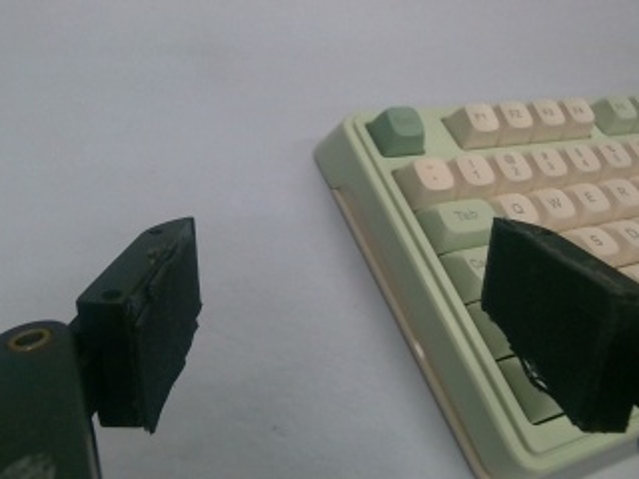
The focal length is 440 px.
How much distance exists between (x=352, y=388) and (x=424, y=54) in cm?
24.0

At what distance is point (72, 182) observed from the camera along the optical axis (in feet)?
0.551

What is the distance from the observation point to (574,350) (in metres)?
0.076

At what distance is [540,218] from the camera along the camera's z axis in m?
0.164

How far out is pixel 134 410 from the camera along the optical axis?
0.223 feet

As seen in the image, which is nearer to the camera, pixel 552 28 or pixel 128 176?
pixel 128 176

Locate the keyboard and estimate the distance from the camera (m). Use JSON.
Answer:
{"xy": [564, 200], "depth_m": 0.170}

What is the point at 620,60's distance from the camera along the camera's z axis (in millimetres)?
352

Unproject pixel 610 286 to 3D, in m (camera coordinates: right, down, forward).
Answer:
(0.046, 0.007, 0.071)

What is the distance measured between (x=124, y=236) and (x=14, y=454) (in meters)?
0.123

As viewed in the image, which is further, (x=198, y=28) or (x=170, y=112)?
(x=198, y=28)

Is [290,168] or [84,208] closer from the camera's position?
[84,208]

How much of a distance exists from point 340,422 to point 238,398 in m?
0.032

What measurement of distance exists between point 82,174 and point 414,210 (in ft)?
0.434

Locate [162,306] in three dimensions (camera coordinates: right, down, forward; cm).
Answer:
(-2.8, 1.2, 7.6)

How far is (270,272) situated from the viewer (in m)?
0.161

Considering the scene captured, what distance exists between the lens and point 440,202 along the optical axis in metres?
0.159

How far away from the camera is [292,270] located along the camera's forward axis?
0.164 metres
